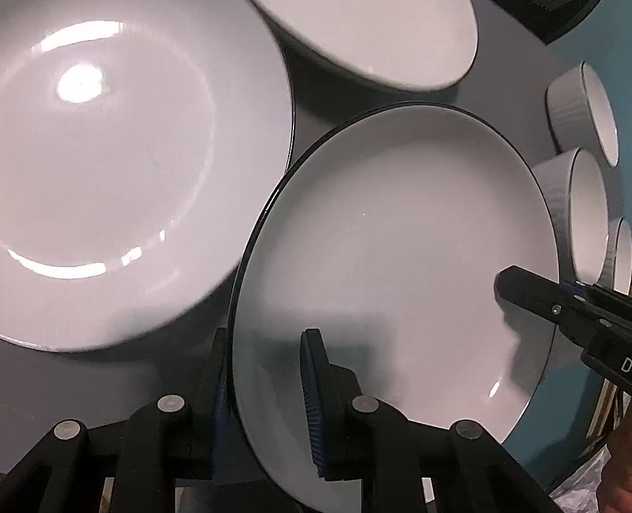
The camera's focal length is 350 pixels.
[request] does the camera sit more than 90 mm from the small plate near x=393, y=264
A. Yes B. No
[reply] A. Yes
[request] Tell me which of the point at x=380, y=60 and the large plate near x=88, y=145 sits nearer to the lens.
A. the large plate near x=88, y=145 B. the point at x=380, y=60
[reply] A. the large plate near x=88, y=145
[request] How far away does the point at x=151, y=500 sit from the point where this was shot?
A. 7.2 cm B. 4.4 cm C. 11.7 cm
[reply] B. 4.4 cm
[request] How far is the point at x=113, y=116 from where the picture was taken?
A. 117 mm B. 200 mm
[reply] A. 117 mm
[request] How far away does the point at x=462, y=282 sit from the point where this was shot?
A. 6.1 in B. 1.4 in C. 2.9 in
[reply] A. 6.1 in
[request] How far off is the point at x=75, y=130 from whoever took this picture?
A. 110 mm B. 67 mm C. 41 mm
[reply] A. 110 mm
